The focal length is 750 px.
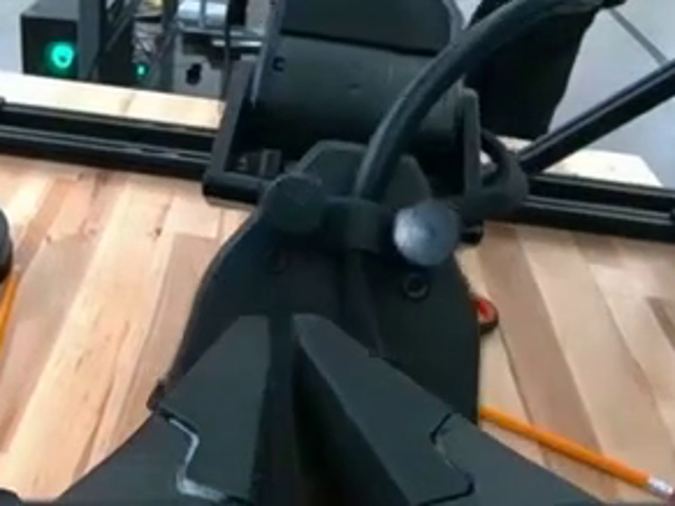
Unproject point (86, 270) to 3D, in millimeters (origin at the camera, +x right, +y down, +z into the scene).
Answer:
(-194, 14, 562)

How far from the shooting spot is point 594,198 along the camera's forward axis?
756mm

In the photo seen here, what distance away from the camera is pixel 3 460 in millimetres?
409

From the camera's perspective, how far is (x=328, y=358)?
0.294 feet

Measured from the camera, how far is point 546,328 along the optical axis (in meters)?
0.604

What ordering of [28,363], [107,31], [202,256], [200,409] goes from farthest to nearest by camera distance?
[107,31] → [202,256] → [28,363] → [200,409]

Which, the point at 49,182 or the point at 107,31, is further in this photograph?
the point at 107,31

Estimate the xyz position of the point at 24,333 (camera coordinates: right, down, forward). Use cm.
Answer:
(-21.5, 5.5, 49.2)

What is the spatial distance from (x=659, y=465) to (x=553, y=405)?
0.229 feet

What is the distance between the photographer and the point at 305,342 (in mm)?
95

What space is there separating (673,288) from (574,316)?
0.376 feet

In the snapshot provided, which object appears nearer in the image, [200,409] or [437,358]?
[200,409]

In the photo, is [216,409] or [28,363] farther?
[28,363]

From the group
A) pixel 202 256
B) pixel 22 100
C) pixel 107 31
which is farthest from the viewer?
pixel 107 31

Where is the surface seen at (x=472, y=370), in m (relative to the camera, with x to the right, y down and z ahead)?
(0.029, 0.026, 0.176)

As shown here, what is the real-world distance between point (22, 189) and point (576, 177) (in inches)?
20.85

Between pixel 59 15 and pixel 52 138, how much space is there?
151.6 centimetres

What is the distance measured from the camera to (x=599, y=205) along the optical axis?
751 mm

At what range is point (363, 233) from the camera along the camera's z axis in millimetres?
177

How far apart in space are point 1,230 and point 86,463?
21.1 centimetres

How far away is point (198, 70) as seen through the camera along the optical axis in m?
2.640

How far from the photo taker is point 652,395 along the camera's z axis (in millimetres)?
563

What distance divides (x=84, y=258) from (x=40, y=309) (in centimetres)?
6.9
